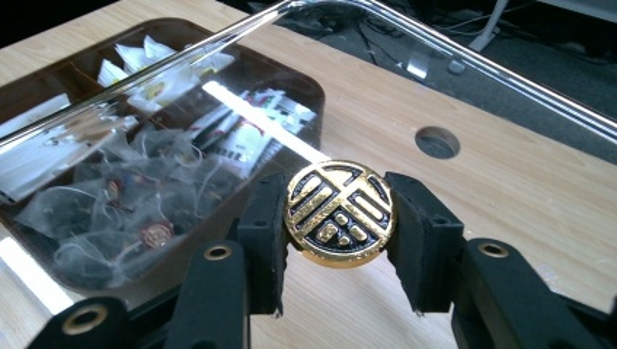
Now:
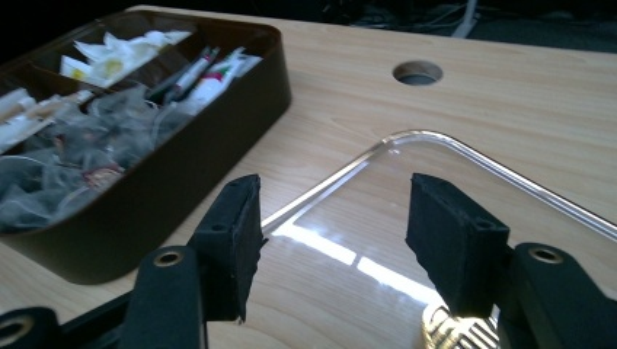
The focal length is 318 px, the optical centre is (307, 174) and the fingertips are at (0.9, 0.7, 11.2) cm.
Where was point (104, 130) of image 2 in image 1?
[156, 181]
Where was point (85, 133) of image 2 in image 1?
[135, 175]
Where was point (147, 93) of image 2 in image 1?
[192, 135]
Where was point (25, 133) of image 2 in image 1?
[75, 159]
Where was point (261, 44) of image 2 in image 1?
[301, 86]
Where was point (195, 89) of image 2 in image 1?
[236, 132]
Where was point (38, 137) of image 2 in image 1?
[88, 165]
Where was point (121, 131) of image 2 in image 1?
[170, 180]
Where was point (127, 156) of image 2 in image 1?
[175, 209]
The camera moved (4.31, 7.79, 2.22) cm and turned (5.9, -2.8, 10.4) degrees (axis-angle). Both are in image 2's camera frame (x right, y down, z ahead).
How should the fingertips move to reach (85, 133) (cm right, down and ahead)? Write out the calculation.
Same point in image 1: (135, 175)
Lens distortion: small
Without the rotation = (135, 175) rotated by (-5.9, 2.8, -10.4) degrees = (159, 237)
Parallax in y = 237 − 133 = 104 px
Pixels from centre = 237 − 174 = 63 px
Depth = (focal length × move down − pixels from centre × move ahead) / parallax = (318 × 7.79 − 63 × 2.22) / 104 = (2477.22 − 139.86) / 104 = 2337.36 / 104 = 22.5 cm
Right of the camera ≈ -16.0 cm
Down from the camera ≈ -3.0 cm
Offset = (right, down, depth) − fingertips = (-16.0, -3.0, 22.5) − (0.9, 0.7, 11.2) = (-16.9, -3.7, 11.3) cm
Is that point where the fingertips would close? no
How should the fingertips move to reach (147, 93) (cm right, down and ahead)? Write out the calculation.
Same point in image 1: (192, 135)
Lens distortion: small
Without the rotation = (192, 135) rotated by (-5.9, 2.8, -10.4) degrees = (208, 188)
Parallax in y = 188 − 93 = 95 px
Pixels from centre = 188 − 174 = 14 px
Depth = (focal length × move down − pixels from centre × move ahead) / parallax = (318 × 7.79 − 14 × 2.22) / 95 = (2477.22 − 31.08) / 95 = 2446.14 / 95 = 25.7 cm
Right of the camera = (x − centre x) × depth / focal length = (147 − 307) × 25.7 / 318 = -12.9 cm
Down from the camera = (y − centre y) × depth / focal length = (93 − 174) × 25.7 / 318 = -6.5 cm
Offset = (right, down, depth) − fingertips = (-12.9, -6.5, 25.7) − (0.9, 0.7, 11.2) = (-13.8, -7.2, 14.5) cm
Is that point where the fingertips would close? no
